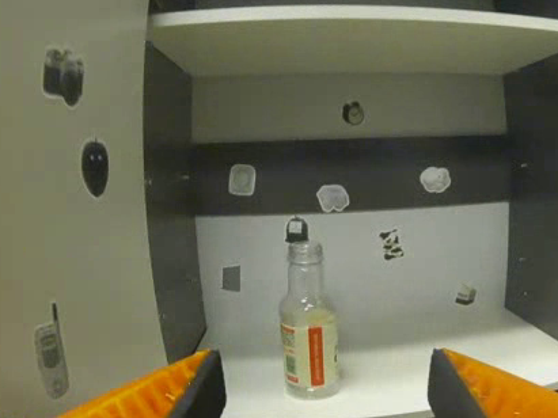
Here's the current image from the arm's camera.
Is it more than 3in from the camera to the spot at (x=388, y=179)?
Yes.
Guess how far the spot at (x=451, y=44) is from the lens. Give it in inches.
5.3in.
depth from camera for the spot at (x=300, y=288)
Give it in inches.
5.4in.
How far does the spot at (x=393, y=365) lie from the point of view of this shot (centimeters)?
16.3cm.
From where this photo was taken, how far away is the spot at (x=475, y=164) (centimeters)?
19.4cm.
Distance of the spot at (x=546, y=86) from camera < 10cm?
No.
